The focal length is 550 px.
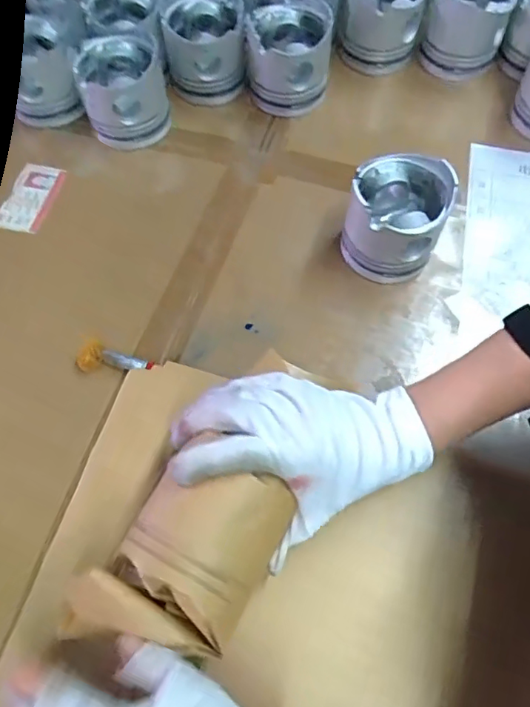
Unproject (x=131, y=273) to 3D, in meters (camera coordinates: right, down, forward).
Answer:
(-0.145, -0.087, 0.596)

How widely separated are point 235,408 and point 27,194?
0.41 m

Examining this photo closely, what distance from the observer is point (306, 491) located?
0.36 m

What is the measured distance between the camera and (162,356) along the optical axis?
0.52 m

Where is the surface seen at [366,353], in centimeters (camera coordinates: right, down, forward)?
(9.6, 0.0, 52.1)

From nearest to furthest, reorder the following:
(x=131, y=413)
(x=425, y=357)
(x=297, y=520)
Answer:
1. (x=297, y=520)
2. (x=131, y=413)
3. (x=425, y=357)

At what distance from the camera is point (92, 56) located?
623 millimetres

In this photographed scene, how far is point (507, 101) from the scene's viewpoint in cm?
70.3

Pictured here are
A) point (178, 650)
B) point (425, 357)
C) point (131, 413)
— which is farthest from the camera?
point (425, 357)

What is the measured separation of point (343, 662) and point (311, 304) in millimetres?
309

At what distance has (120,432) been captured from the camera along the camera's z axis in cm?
45.2

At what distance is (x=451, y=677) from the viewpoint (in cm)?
39.3

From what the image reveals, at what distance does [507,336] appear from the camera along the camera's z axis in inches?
14.52

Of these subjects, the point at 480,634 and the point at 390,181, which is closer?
the point at 480,634

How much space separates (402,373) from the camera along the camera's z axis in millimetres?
509

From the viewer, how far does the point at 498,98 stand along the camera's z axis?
0.70m

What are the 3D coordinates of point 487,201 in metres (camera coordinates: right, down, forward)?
(0.246, -0.168, 0.608)

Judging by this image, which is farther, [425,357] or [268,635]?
[425,357]

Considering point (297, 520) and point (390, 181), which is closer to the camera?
point (297, 520)

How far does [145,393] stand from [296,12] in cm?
49.2

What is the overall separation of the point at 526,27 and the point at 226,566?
28.15 inches

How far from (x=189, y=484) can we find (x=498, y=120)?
0.63 m

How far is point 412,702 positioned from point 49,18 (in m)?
0.78
